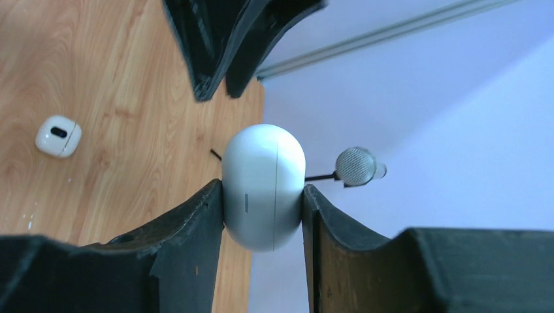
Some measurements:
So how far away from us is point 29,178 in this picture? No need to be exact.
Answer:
Roughly 14 inches.
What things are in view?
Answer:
A smooth white oval object between black gripper fingers, a small white rounded item with a dark spot, a grey rounded object with a thin black rod, and a black object at the top, with a wood-grain surface and a pale surface behind.
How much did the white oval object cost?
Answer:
Can't tell from the photo
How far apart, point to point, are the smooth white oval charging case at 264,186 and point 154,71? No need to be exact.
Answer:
It comes to 20 inches.
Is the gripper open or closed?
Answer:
Closed around an object
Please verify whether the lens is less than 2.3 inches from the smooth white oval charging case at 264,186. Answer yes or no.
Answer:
no
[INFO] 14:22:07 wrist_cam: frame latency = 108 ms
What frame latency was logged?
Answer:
The logged frame latency was 108 ms.
